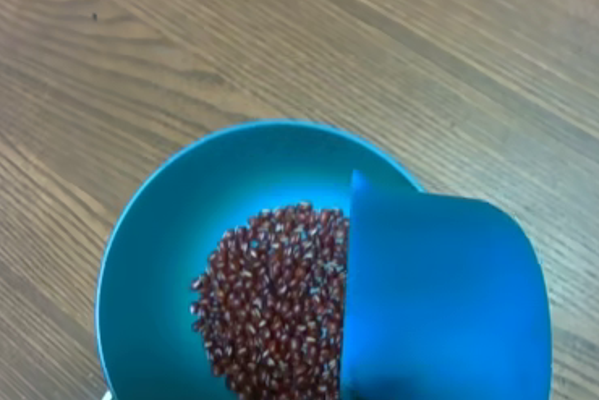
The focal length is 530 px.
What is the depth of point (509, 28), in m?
0.33
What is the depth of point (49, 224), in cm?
36.1
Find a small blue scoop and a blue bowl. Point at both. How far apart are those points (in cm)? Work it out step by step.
Small blue scoop: pixel (447, 316), depth ≈ 10.2 cm
Blue bowl: pixel (267, 164), depth ≈ 26.2 cm
Gap across the image ≈ 8.1 cm
Depth gap = 26.2 - 10.2 = 16.0 cm
Total distance = √(gap across the image² + depth gap²) = √(8.1² + 16.0²) = 17.9 cm
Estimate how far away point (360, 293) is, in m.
0.10
